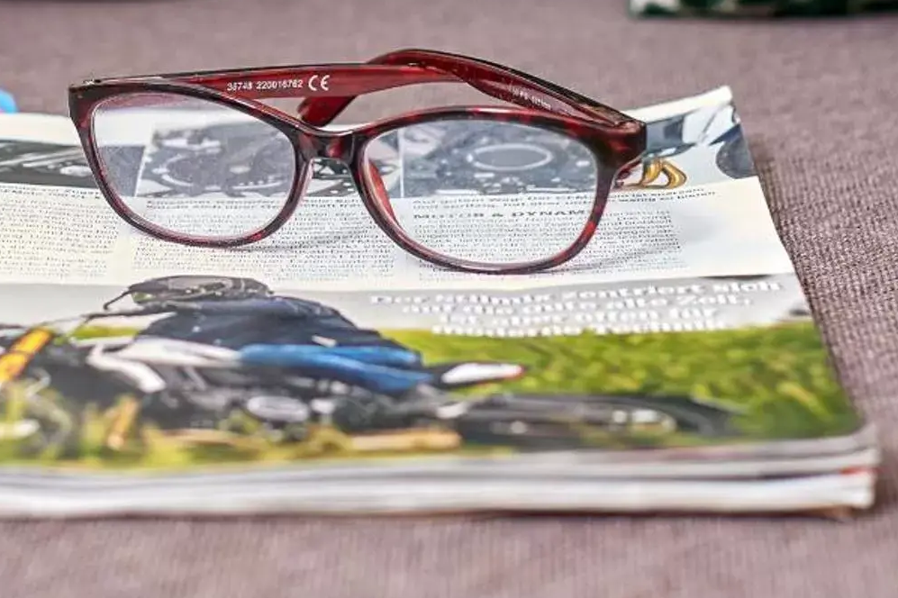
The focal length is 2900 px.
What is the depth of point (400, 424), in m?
0.588
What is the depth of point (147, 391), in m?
0.603
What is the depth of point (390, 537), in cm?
56.4
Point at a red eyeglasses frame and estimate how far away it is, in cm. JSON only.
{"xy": [355, 144], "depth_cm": 69.6}
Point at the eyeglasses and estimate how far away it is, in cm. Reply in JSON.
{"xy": [389, 162], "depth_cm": 75.5}
